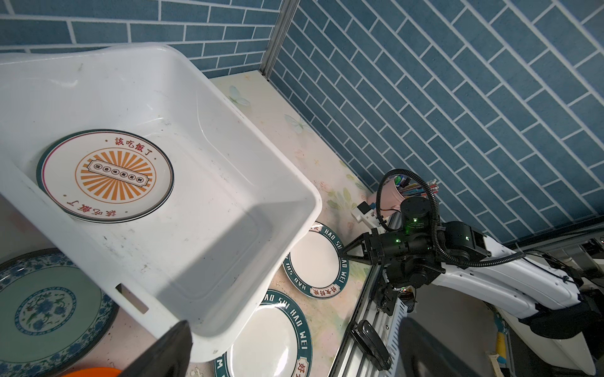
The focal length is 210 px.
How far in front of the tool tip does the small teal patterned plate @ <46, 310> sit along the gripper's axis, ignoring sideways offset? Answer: 133 millimeters
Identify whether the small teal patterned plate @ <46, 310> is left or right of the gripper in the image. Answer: Left
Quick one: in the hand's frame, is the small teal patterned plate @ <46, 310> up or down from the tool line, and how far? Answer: 149 millimeters down
